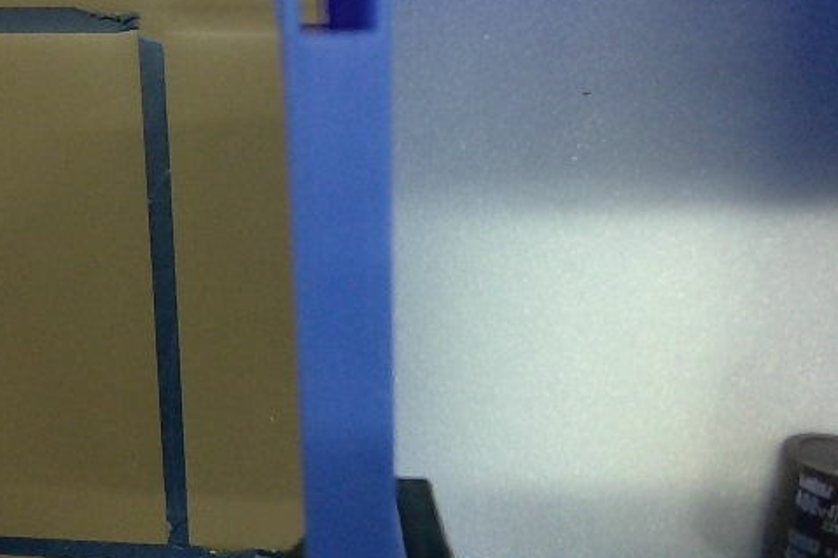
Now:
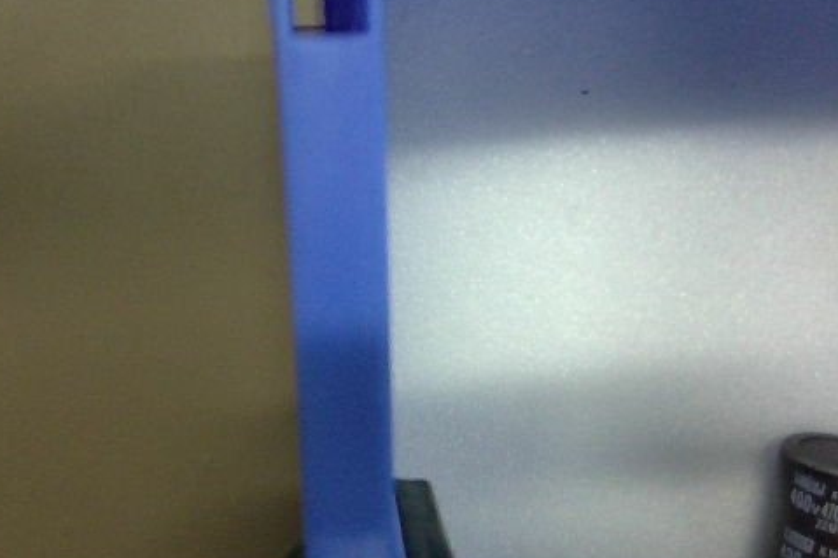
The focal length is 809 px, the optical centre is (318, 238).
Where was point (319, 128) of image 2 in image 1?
moved
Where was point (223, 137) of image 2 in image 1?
out of view
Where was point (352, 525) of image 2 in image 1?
moved
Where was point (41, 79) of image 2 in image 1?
out of view
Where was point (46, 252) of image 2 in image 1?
out of view
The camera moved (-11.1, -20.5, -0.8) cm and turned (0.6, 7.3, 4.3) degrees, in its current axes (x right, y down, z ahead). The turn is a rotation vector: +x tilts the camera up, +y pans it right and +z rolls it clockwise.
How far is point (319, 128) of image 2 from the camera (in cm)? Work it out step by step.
Same point in image 1: it moved, so can't triangulate
Estimated depth ≈ 8.7 cm
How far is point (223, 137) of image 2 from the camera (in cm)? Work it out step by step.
Same point in image 1: out of view, so can't triangulate
Estimated depth ≈ 28.1 cm
